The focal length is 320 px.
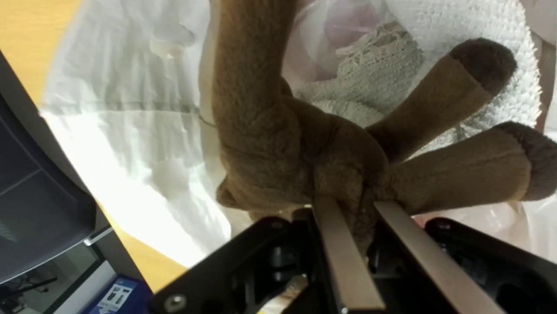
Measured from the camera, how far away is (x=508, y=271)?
101mm

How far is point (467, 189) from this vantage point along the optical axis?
118 mm

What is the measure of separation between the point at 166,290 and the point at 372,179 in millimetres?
85

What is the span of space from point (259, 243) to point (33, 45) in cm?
49.1

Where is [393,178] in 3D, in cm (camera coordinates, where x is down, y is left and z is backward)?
(0.8, -4.5, -12.6)

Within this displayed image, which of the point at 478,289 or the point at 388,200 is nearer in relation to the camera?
the point at 478,289

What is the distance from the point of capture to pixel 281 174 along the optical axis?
0.404 ft

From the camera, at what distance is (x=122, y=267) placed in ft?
11.958

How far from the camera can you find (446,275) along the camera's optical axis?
86 mm

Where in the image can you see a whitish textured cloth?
(470,25)

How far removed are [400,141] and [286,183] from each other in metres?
0.060

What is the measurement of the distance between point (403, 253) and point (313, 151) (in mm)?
50

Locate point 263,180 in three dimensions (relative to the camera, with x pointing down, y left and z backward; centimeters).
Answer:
(0.8, 0.6, -12.3)

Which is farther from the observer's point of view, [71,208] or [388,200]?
[71,208]

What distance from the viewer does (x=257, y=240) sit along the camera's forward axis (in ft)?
0.349

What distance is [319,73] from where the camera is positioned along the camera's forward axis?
276 millimetres

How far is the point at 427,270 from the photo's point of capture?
89mm

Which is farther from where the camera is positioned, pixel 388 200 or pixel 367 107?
pixel 367 107
